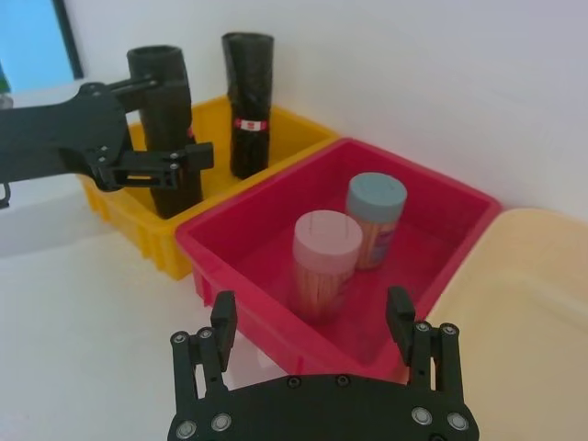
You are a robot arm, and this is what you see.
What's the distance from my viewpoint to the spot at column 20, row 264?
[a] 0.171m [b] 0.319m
b
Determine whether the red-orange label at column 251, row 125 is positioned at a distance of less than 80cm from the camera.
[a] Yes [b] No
a
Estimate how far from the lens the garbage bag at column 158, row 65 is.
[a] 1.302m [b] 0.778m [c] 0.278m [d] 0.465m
c
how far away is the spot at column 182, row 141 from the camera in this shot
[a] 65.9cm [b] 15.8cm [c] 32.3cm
c
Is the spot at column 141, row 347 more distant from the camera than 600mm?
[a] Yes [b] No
b
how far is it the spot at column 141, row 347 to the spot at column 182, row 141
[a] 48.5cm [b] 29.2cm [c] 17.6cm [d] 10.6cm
c
